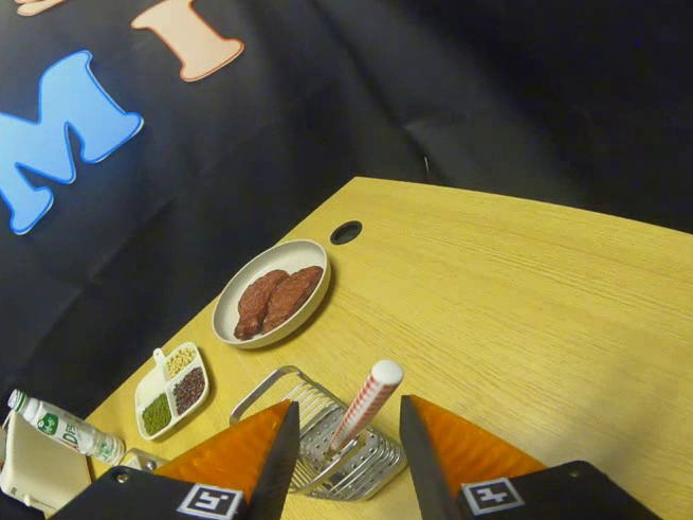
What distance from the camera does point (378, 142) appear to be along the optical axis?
853 millimetres

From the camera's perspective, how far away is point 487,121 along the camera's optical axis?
2.229ft

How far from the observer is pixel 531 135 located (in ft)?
2.06

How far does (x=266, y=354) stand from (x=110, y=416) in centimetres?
35.0

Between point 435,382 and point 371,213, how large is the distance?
0.34 meters

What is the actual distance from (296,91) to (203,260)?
19.99 inches

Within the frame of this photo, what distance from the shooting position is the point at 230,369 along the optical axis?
38.6cm

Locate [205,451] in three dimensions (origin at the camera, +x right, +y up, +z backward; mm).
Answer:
(-47, -73, -92)

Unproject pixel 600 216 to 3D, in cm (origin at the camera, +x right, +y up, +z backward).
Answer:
(26.5, 5.4, -29.0)

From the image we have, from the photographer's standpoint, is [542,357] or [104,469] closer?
[542,357]

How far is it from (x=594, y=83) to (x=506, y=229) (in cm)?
44.2

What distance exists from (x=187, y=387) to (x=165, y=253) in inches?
14.61

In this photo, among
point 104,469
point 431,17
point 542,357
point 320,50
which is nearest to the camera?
point 542,357

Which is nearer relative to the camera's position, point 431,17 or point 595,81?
point 595,81

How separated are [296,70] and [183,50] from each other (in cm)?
29.0

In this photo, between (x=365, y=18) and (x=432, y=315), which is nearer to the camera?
(x=432, y=315)

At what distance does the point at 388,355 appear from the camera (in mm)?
308

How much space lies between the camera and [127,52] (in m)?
0.51

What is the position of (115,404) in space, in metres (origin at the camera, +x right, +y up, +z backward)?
(-0.392, -0.276, -0.442)

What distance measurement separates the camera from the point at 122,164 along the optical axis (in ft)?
1.85

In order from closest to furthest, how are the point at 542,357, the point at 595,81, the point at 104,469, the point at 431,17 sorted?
the point at 542,357 → the point at 104,469 → the point at 595,81 → the point at 431,17

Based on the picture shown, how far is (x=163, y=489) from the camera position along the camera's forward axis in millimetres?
60

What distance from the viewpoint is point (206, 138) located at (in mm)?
661
